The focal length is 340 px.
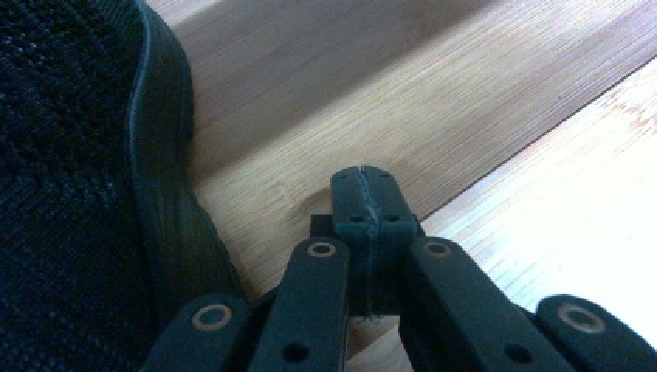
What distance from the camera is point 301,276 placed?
64mm

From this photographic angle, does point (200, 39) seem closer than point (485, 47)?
No

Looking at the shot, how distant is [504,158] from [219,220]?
4.02 inches

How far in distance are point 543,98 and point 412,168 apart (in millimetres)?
54

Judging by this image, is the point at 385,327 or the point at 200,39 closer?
the point at 385,327

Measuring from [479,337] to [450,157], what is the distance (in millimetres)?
79

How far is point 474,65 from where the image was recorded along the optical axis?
5.19 inches

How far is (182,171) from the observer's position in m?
0.122

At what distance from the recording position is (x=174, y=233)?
0.301ft

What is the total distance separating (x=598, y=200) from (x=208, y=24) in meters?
0.182

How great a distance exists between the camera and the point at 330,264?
0.067m

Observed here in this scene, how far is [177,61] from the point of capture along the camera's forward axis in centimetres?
14.5

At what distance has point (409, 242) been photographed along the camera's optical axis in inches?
3.01

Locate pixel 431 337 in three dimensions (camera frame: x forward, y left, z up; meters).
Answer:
(0.063, -0.019, -0.028)

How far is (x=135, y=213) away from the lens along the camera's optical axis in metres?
0.087

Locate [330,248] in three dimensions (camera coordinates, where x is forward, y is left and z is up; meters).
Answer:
(0.073, 0.000, -0.013)

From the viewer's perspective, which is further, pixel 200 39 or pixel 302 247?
pixel 200 39
